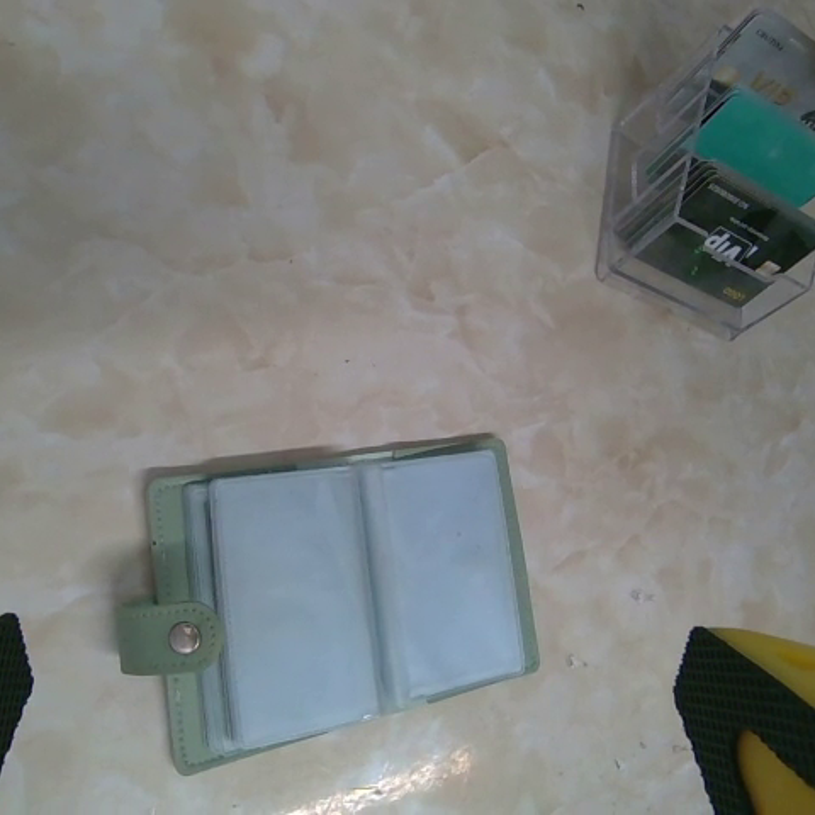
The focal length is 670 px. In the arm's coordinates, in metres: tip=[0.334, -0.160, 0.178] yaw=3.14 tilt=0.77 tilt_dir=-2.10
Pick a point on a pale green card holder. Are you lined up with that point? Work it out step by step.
Pale green card holder: at (174, 635)
Spot straight below the gripper: (154, 586)
Gap right in the picture ≈ 0.004 m
Gap up in the picture ≈ -0.015 m
Picture right, in the arm's axes = (cos(yaw), sin(yaw)) = (cos(3.14), sin(3.14)) = (-1.000, 0.002)
Picture up, in the arm's axes = (-sin(yaw), cos(yaw)) = (-0.002, -1.000)
Move = gap right × picture right + gap up × picture up = 0.004 × (-1.000, 0.002) + (-0.015) × (-0.002, -1.000) = (-0.004, 0.015) m
Target = tip + move = (0.334, -0.160) + (-0.004, 0.015) = (0.330, -0.145) m
Distance to move = √((-0.004)² + 0.015²) = 0.016 m
Lined up (within 0.02 m)? 0.016 < 0.02, so yes
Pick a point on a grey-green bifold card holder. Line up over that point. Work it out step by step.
Grey-green bifold card holder: at (347, 590)
Spot straight below the gripper: (154, 586)
Gap right in the picture ≈ 0.074 m
Gap up in the picture ≈ -0.003 m
Picture right, in the arm's axes = (cos(yaw), sin(yaw)) = (cos(3.14), sin(3.14)) = (-1.000, 0.002)
Picture up, in the arm's axes = (-sin(yaw), cos(yaw)) = (-0.002, -1.000)
Move = gap right × picture right + gap up × picture up = 0.074 × (-1.000, 0.002) + (-0.003) × (-0.002, -1.000) = (-0.074, 0.003) m
Target = tip + move = (0.334, -0.160) + (-0.074, 0.003) = (0.260, -0.157) m
Distance to move = √((-0.074)² + 0.003²) = 0.074 m
Already lined up (within 0.02 m)? 0.074 ≥ 0.02, so no
